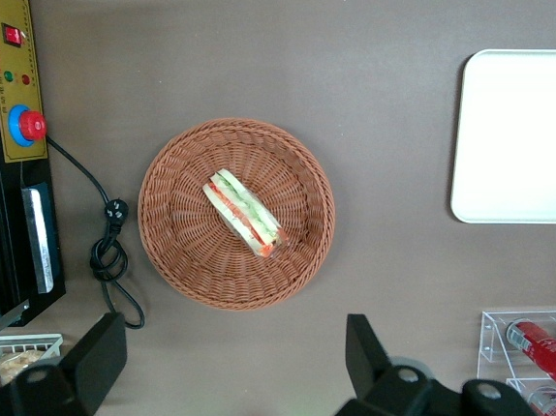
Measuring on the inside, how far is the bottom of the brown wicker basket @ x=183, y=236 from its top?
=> about 5 centimeters
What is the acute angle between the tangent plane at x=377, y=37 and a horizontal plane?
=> about 0°
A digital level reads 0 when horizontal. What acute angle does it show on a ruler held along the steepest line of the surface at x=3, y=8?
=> about 88°
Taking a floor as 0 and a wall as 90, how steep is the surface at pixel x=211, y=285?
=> about 56°
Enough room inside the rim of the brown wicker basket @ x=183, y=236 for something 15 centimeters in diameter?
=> yes
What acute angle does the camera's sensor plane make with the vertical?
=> about 78°
